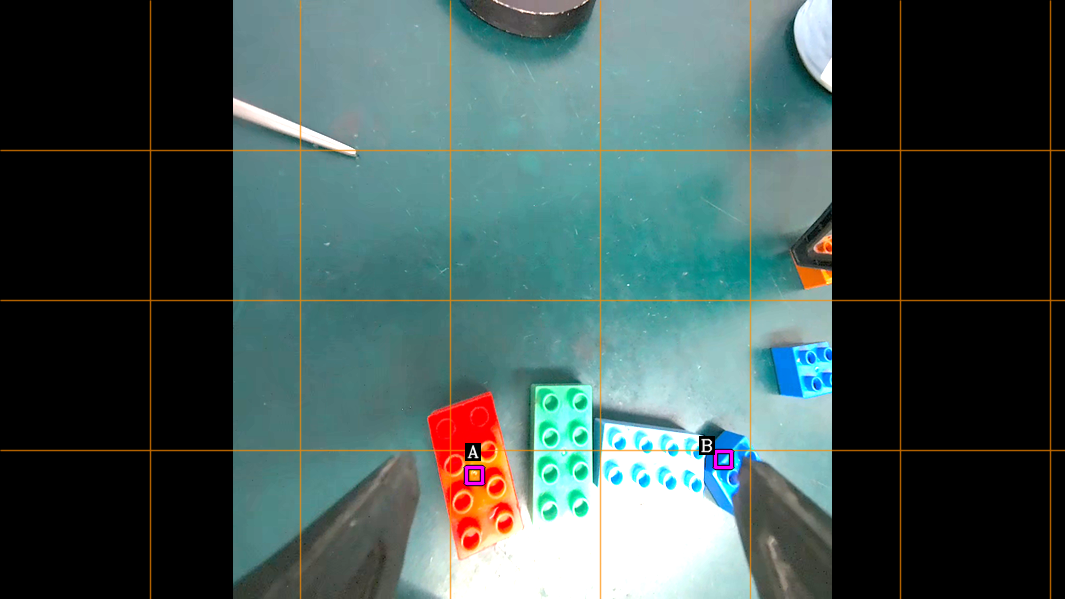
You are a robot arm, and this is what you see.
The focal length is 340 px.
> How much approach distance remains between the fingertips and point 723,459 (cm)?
7.2 cm
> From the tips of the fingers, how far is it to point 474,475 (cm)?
8.9 cm
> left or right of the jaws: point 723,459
right
